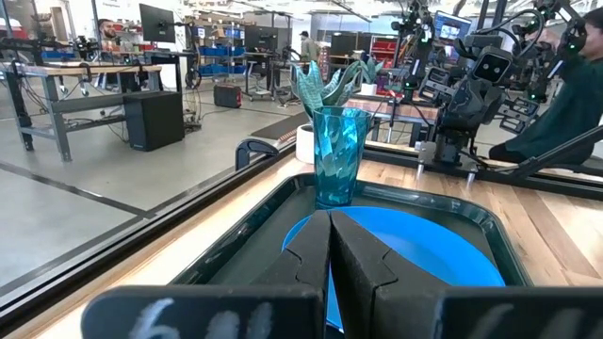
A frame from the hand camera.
What's nearer the camera in this picture, the cup at pixel <336, 154> or the spot at <26, 157>?
=> the cup at pixel <336, 154>
what is distance of the spot at <332, 46> to the camera
Give it in m. No need to be exact.
=> Approximately 5.0 m.
Hey, which is nearer the camera, the spot at <492, 235> or the spot at <174, 131>?
=> Should be the spot at <492, 235>.
What's the range from the camera to the spot at <570, 259> in m? No need to be exact.
=> 0.4 m or so.
Where along the depth axis is the spot at <321, 22>, counting from the camera in m? No need to be exact.
=> Somewhere near 5.0 m.
Could you estimate how far the spot at <451, 54> is from the camera in m? No need to be exact.
=> Around 0.6 m.
What's the spatial distance between the spot at <451, 54> and the cup at pixel <336, 154> in m? No need to be exact.
=> 0.4 m
